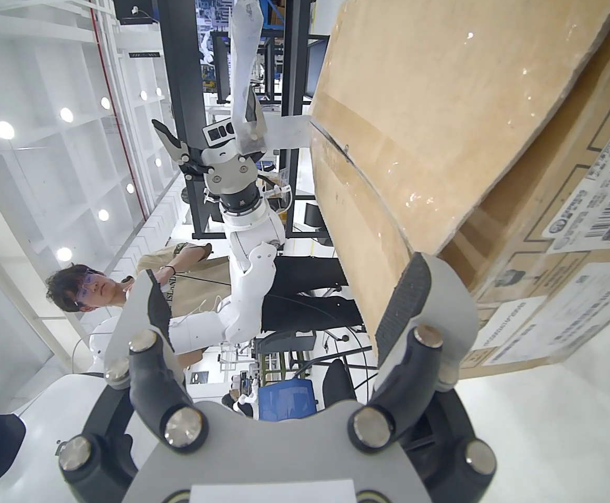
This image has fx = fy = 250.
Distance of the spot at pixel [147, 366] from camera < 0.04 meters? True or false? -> false
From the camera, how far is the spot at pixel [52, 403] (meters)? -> 0.36
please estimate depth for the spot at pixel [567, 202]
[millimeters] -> 93
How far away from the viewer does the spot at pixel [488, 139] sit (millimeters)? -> 96
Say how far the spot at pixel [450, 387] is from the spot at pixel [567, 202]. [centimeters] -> 8
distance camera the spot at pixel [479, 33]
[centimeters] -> 10
